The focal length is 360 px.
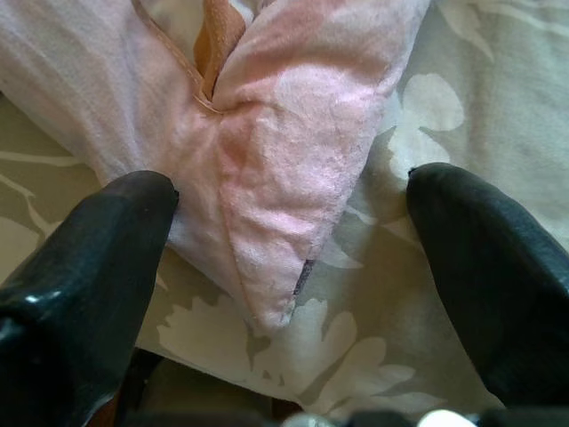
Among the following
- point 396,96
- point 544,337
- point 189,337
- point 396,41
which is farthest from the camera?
point 189,337

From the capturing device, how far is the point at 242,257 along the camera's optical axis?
3.41 inches

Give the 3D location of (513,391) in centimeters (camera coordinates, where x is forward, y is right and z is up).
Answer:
(6.4, 4.3, -3.3)

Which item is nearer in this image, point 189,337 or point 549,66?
point 549,66

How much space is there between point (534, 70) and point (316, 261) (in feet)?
0.27

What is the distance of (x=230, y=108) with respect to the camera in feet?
0.30

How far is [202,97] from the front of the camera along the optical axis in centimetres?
9.5

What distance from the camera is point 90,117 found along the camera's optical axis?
9.1 centimetres

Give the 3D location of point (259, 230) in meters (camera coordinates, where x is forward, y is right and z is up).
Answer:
(0.084, -0.005, -0.005)

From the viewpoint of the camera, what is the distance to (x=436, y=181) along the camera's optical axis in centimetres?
8.5

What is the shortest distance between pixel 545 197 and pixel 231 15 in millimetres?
96

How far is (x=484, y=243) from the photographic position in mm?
67

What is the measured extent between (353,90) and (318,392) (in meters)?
0.10

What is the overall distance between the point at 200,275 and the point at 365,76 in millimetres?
76

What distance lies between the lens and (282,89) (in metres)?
0.08

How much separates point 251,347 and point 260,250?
51 mm

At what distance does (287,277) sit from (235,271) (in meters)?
0.01

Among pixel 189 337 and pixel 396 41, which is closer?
pixel 396 41

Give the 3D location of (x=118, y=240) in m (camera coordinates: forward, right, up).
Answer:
(0.065, -0.030, -0.006)

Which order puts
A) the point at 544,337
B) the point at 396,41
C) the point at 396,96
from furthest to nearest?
the point at 396,96, the point at 396,41, the point at 544,337

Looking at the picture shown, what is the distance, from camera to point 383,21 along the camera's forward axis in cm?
7.7

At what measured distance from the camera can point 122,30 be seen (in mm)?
92

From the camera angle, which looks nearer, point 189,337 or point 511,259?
point 511,259
